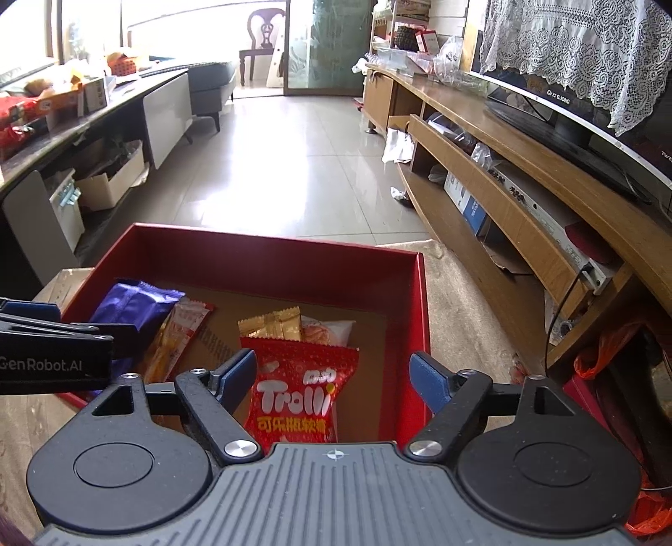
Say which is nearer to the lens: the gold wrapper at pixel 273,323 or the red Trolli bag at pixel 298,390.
The red Trolli bag is the nearer one.
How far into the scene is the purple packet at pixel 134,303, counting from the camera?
Approximately 21 cm.
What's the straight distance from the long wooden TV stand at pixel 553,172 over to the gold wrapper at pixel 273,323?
roughly 43 cm
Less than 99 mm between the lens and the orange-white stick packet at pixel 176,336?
nope
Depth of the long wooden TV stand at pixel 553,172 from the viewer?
It's about 35 cm away.
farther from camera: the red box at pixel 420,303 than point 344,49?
nope
